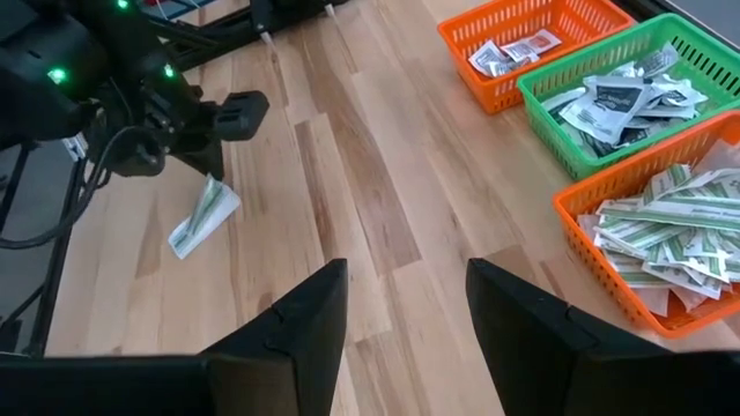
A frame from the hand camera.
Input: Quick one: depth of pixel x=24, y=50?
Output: ~0.227 m
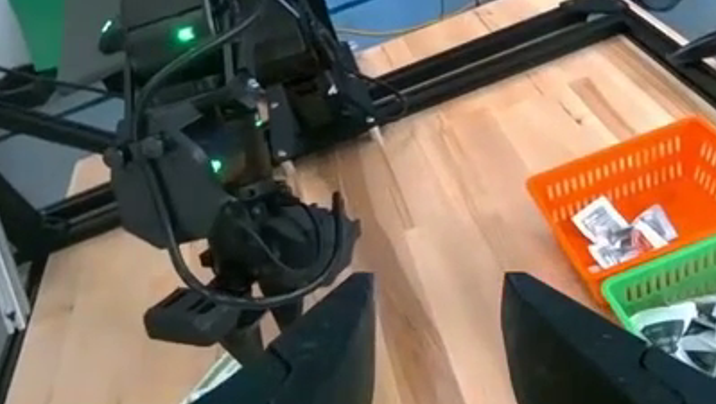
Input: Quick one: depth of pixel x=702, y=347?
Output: ~0.350 m
